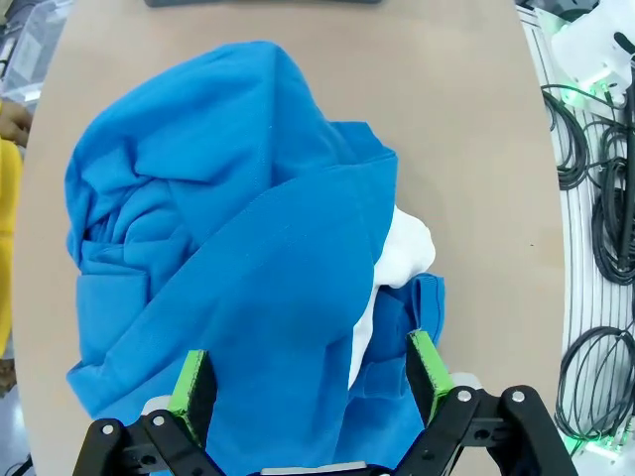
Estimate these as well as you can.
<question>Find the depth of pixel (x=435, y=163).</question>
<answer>0.327 meters</answer>
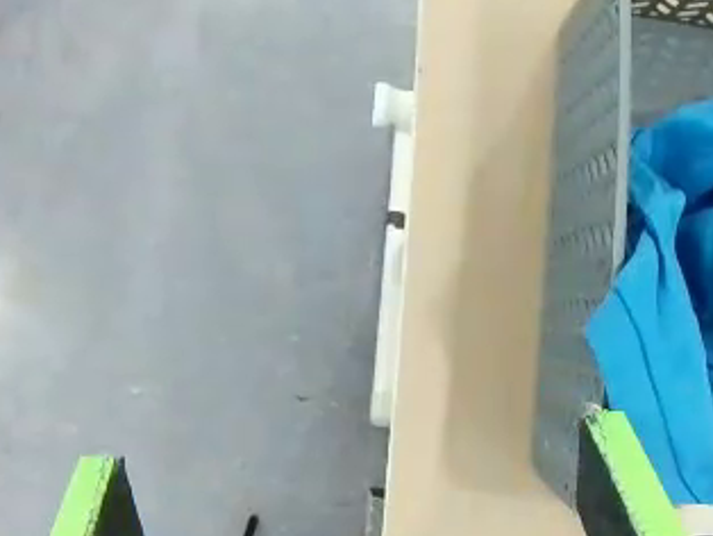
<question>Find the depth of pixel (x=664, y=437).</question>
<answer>0.317 meters</answer>
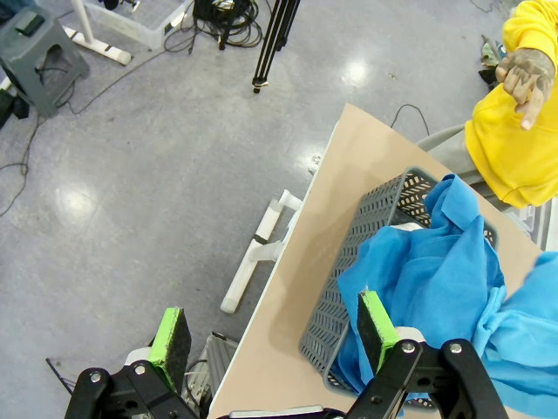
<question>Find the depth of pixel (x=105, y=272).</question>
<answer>1.160 meters</answer>
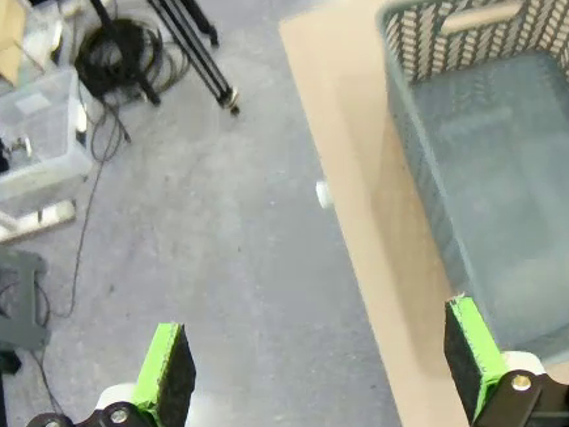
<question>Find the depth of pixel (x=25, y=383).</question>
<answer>1.419 meters</answer>
